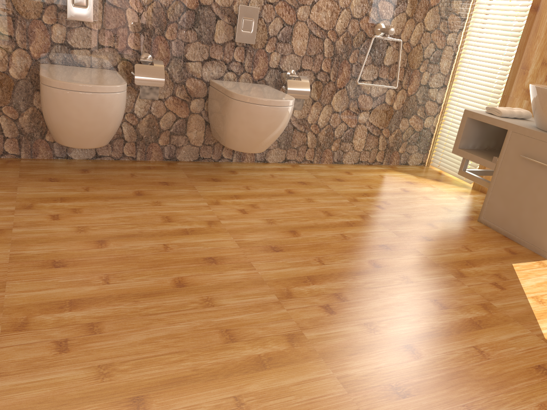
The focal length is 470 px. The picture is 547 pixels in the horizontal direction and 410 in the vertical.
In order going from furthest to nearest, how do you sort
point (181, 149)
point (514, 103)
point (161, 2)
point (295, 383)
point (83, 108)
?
1. point (514, 103)
2. point (181, 149)
3. point (161, 2)
4. point (83, 108)
5. point (295, 383)

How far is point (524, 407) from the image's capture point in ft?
4.31

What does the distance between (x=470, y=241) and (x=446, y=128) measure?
1.40 meters

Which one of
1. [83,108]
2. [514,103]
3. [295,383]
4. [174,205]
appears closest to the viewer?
[295,383]

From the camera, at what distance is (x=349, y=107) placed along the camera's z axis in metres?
3.20

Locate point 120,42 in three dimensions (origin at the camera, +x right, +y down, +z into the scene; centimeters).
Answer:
(-80, -85, 247)

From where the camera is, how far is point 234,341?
139cm

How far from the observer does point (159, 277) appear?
165 cm

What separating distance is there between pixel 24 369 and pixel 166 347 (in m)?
0.35

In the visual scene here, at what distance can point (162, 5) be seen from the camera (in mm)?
2484

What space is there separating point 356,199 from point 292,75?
0.85 metres

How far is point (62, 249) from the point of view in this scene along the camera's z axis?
1725 mm

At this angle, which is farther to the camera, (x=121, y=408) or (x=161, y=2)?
(x=161, y=2)

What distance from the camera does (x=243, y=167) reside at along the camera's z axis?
9.74 feet

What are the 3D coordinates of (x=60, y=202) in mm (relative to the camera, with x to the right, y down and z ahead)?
(-943, -13, 2099)

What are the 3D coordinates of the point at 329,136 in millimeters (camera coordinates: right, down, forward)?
(385, -465, 3233)

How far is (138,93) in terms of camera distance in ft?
8.55

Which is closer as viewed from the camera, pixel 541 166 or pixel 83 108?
pixel 83 108

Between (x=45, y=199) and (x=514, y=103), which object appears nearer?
(x=45, y=199)

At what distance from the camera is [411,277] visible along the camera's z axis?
6.34ft

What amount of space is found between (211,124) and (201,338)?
5.51ft

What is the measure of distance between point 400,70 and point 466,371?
92.1 inches

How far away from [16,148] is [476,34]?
3.01m
